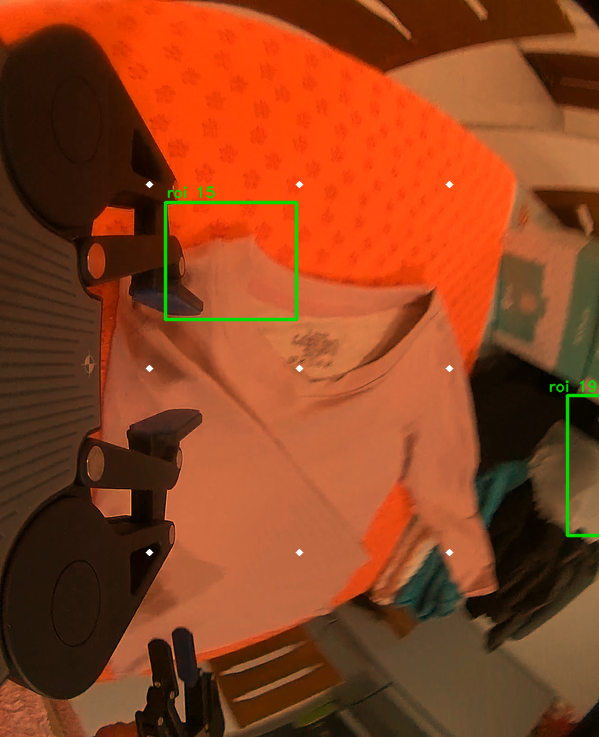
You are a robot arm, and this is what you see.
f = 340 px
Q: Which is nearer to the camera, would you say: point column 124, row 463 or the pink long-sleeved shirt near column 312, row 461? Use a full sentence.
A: From the camera's viewpoint, the closer of point column 124, row 463 and the pink long-sleeved shirt near column 312, row 461 is point column 124, row 463.
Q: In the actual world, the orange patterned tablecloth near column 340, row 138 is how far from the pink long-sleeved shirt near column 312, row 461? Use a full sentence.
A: A string stretched from the orange patterned tablecloth near column 340, row 138 to the pink long-sleeved shirt near column 312, row 461 would measure 26.1 cm.
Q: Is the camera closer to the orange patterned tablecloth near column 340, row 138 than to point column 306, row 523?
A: yes
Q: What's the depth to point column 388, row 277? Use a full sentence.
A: Point column 388, row 277 lies at roughly 26.4 cm from the camera.
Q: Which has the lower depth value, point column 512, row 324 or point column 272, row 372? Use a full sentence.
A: Between point column 512, row 324 and point column 272, row 372, the one closer to the camera is point column 272, row 372.
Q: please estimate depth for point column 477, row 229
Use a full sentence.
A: The camera is separated from point column 477, row 229 by 30.4 cm.
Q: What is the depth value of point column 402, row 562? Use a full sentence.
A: The distance from the camera to point column 402, row 562 comes out to 54.3 cm.
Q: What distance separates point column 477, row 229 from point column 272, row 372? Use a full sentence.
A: Taking depth into account, point column 477, row 229 and point column 272, row 372 are 27.2 cm apart.
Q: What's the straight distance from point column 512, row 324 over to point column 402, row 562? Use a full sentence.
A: Point column 402, row 562 lies at a distance from point column 512, row 324 of about 46.4 cm.
